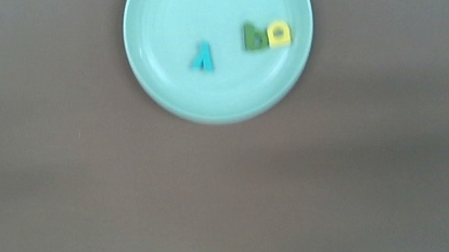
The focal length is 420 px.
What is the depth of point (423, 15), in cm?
44.8
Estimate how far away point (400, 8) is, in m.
0.447
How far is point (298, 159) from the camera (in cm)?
50.0
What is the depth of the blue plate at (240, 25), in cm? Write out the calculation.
Physical span ≈ 19.6 cm
Opposite edges: (124, 25), (311, 25)
Apparent span = 311 - 124 = 187 px
Depth = focal length × physical span / apparent span = 420 × 19.6 / 187 = 44.0 cm
